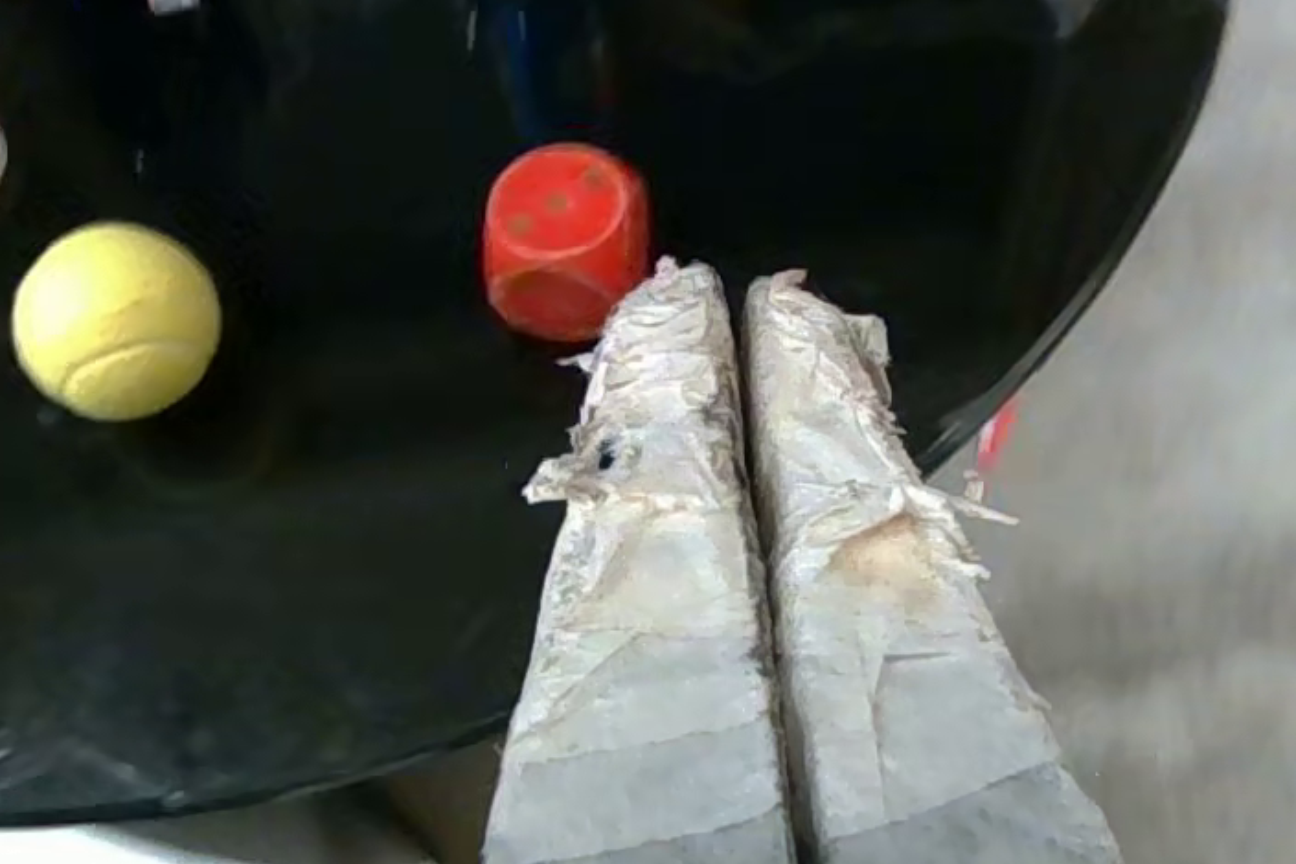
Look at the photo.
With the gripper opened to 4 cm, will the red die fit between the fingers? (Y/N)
N
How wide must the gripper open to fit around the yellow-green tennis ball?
6.3 cm
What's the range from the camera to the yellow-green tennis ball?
37.7 cm
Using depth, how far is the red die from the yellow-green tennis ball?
14.4 cm
